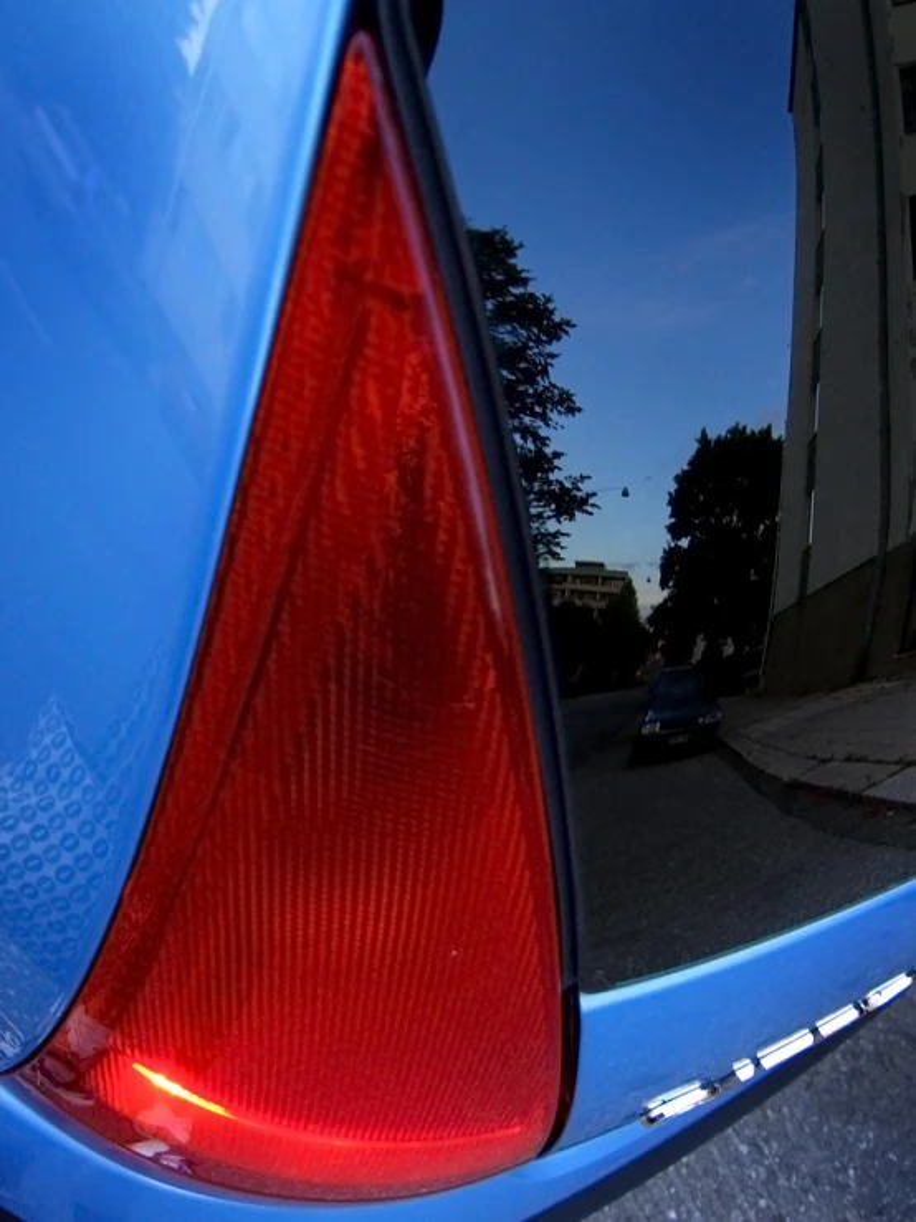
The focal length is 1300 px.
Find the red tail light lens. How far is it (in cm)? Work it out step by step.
Location: (339, 773)
Endpoints: (306, 1194), (364, 37)
Span in pixels = √((364 − 306)² + (1194 − 37)²) = 1158 px
Real span ≈ 47.0 cm
Depth = focal length × real span / span in pixels = 1300 × 47.0 / 1158 = 52.8 cm
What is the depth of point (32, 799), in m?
0.531
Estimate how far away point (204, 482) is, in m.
0.465
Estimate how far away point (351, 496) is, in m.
0.479
